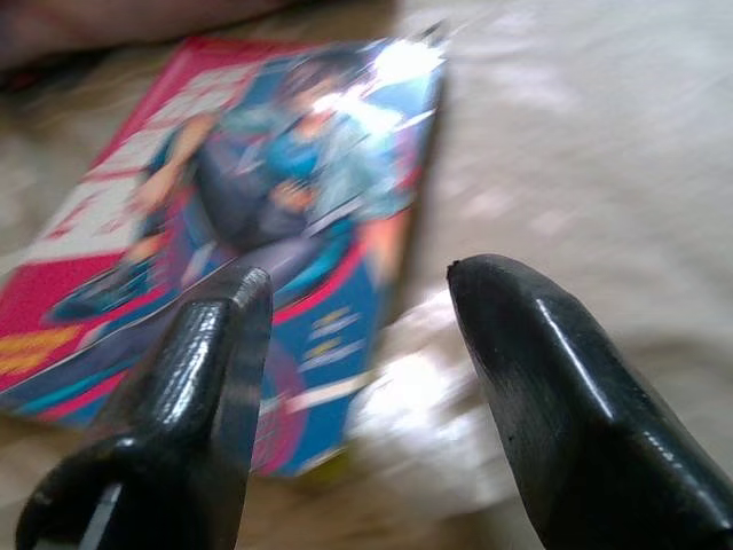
### For this image, determine the depth of point (470,124). In m, please.
0.164

### What's the distance to point (261,319) from the camera position? In m, please.
0.096

### How far away does point (297,312) sit from the point where this was shot? In m, please.
0.127

### Looking at this photo, what's the depth of point (330,285)? In m, please.
0.129

### Tell which is farther away: point (498,429) or point (621,158).
point (621,158)

### What distance is point (138,275) from the camera at? In m, please.
0.147

### Please give distance of point (330,285) from point (297,312). In m, please.
0.012

